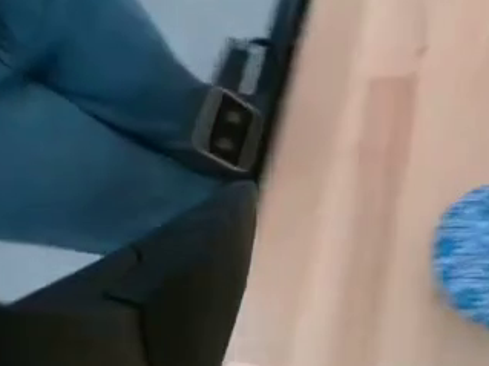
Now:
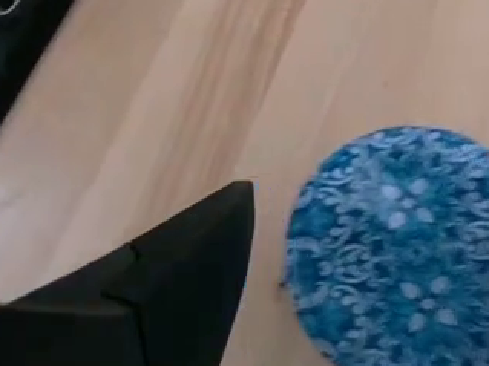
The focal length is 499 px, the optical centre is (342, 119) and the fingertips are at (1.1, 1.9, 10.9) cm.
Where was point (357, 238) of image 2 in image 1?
[470, 252]
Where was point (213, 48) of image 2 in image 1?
[363, 164]
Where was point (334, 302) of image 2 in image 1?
[467, 288]
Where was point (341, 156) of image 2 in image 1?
[453, 210]
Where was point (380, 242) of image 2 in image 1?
[483, 253]
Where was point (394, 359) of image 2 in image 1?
out of view
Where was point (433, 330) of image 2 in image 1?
out of view
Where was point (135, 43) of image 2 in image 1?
[315, 171]
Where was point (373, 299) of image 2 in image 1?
[487, 283]
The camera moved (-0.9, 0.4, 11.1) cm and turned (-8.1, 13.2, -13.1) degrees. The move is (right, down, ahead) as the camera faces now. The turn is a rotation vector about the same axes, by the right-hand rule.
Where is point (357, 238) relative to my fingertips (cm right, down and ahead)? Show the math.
Match in image 1: (470, 252)
Lens distortion: small
With the camera's turn undone = (470, 252) rotated by (8.1, -13.2, 13.1) degrees = (328, 188)
Parallax in y = 188 - 238 = -50 px
Pixels from centre = 188 - 119 = 69 px
Depth = (focal length * move down - pixels from centre * move ahead) / parallax = (499 * 0.4 - 69 * 11.1) / (-50) = (199.6 - 765.9) / (-50) = -566.3 / (-50) = 11.3 cm
Right of the camera = (x - centre x) * depth / focal length = (357 - 342) * 11.3 / 499 = 0.3 cm
Down from the camera = (y - centre y) * depth / focal length = (238 - 119) * 11.3 / 499 = 2.7 cm
From the fingertips = (right, down, depth) - fingertips = (0.3, 2.7, 11.3) - (1.1, 1.9, 10.9) = (-0.8, 0.8, 0.4) cm
Would closing now pinch that exact spot? yes
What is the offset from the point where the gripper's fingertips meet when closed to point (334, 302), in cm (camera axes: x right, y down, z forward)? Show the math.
Match in image 1: (467, 288)
Lens distortion: small
With the camera's turn undone = (467, 288) rotated by (8.1, -13.2, 13.1) degrees = (317, 220)
Parallax in y = 220 - 302 = -82 px
Pixels from centre = 220 - 119 = 101 px
Depth = (focal length * move down - pixels from centre * move ahead) / parallax = (499 * 0.4 - 101 * 11.1) / (-82) = (199.6 - 1121.1) / (-82) = -921.5 / (-82) = 11.2 cm
Right of the camera = (x - centre x) * depth / focal length = (334 - 342) * 11.2 / 499 = -0.2 cm
Down from the camera = (y - centre y) * depth / focal length = (302 - 119) * 11.2 / 499 = 4.1 cm
From the fingertips = (right, down, depth) - fingertips = (-0.2, 4.1, 11.2) - (1.1, 1.9, 10.9) = (-1.3, 2.2, 0.3) cm
Would closing now pinch that exact spot? no
